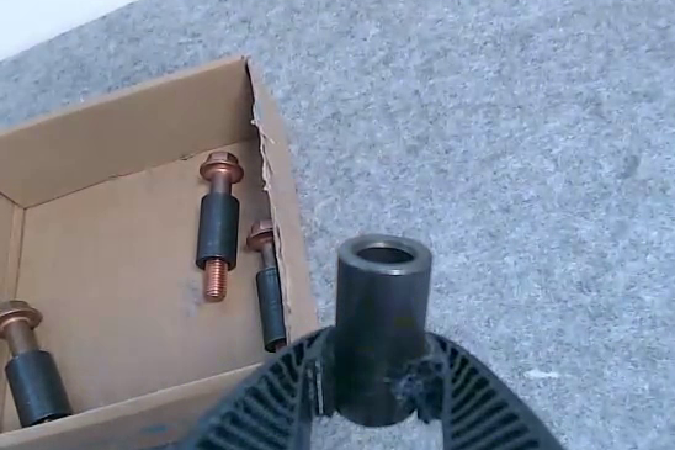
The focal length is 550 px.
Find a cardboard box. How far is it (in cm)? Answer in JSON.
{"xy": [102, 188], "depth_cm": 30.1}
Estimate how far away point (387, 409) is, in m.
0.105
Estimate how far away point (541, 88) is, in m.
0.281
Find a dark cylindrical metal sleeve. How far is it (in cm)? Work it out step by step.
Pixel: (217, 234)
Edge pixels: (199, 230), (237, 232)
Size in pixels = √((237 - 199)² + (232 - 230)²) = 38 px
Physical size ≈ 1.7 cm
Depth = focal length × physical size / size in pixels = 550 × 1.7 / 38 = 24.6 cm
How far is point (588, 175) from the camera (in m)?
0.255
